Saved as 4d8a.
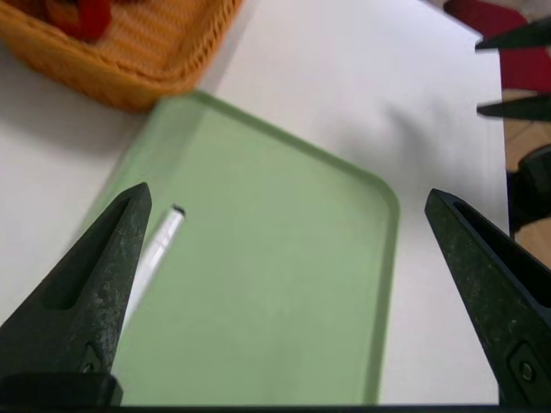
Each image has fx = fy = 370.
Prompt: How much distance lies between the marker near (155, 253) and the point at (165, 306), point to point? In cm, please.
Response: 4.2 cm

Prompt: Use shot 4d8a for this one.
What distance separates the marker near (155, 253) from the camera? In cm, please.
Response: 28.1 cm

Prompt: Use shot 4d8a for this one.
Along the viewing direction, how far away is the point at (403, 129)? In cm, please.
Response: 46.3 cm

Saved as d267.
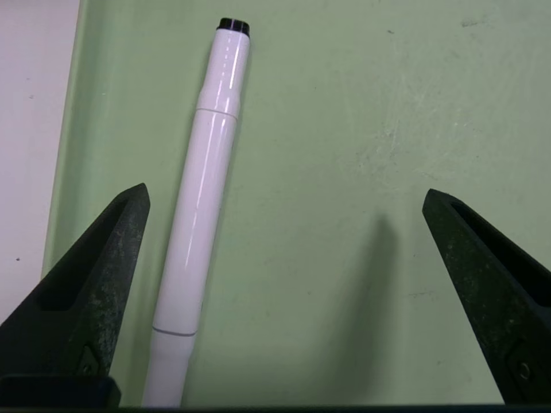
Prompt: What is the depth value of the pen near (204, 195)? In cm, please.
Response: 13.3 cm

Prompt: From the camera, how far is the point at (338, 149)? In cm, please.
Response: 14.9 cm

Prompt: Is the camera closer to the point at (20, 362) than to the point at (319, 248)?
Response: yes

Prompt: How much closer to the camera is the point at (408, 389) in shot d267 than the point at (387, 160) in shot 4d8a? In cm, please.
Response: 28.7 cm

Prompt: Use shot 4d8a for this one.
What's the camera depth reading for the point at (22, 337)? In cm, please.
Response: 6.5 cm

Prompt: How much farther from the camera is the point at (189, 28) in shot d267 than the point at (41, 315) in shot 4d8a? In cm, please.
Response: 8.1 cm

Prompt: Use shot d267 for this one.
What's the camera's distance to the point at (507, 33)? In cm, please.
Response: 15.4 cm

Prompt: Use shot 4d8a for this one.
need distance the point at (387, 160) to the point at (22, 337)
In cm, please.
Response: 41.3 cm

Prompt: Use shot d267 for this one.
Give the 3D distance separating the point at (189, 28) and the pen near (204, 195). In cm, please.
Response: 7.2 cm

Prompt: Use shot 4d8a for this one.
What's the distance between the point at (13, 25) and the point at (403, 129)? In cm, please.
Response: 40.2 cm

